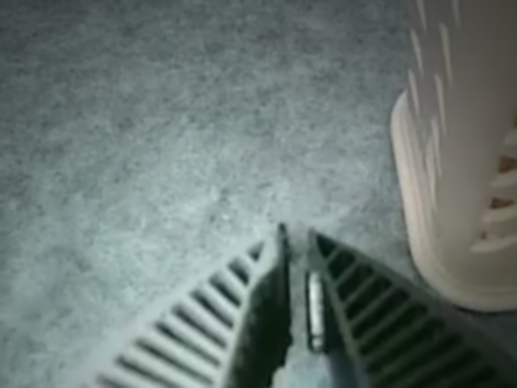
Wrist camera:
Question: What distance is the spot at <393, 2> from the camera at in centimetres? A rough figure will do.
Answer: 21

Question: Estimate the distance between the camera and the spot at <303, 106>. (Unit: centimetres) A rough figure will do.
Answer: 20

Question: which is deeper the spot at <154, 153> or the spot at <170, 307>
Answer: spot at <154, 153>

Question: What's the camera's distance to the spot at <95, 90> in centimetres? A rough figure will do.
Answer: 21

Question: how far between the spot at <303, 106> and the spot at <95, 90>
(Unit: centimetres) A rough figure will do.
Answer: 6

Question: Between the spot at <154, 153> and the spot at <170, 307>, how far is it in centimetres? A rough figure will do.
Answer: 10

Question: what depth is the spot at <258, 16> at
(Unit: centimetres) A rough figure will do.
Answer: 22

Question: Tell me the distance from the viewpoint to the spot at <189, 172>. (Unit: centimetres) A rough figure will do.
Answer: 20

